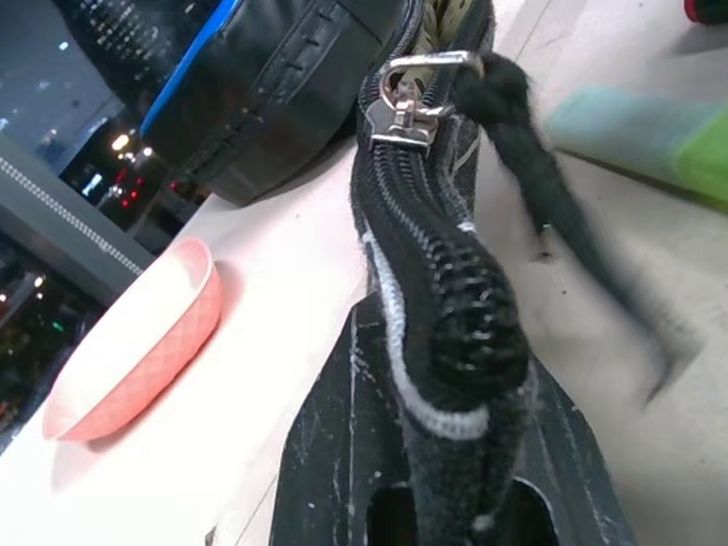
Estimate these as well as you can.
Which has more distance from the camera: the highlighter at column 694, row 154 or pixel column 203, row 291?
pixel column 203, row 291
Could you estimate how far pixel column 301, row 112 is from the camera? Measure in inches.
15.9 in
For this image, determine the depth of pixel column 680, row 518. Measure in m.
0.108 m
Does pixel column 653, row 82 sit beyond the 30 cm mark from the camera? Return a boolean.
false
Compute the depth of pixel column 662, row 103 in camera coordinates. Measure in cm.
18.2 cm
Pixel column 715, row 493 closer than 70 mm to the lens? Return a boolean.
false
